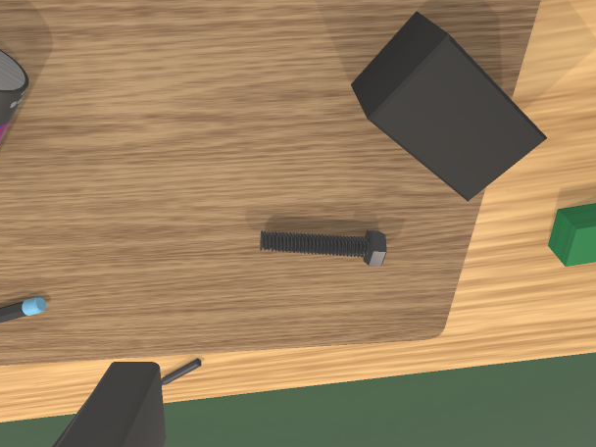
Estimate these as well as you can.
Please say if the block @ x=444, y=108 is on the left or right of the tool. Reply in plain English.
Right, that's it.

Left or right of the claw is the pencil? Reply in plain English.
Looks like left.

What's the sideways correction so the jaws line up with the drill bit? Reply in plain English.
Probably 99 millimeters to the left.

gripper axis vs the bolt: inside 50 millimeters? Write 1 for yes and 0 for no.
1

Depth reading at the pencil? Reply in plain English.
Depth: 263 millimeters.

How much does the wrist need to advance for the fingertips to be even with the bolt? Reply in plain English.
Still 156 millimeters.

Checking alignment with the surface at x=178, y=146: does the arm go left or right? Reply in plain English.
I'm going with left.

